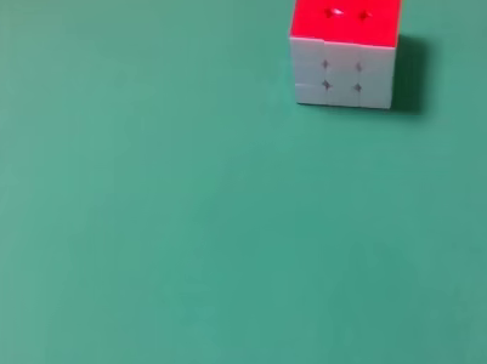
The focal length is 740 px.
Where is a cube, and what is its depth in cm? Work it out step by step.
Position in the image: (347, 5)
Edges: (290, 28), (397, 39)
Apparent size = √((397 - 290)² + (39 - 28)²) = 108 px
Real size ≈ 5.5 cm
Depth = focal length × real size / apparent size = 740 × 5.5 / 108 = 37.7 cm
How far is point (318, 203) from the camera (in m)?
0.406
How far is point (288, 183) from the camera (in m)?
0.412
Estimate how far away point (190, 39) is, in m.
0.459
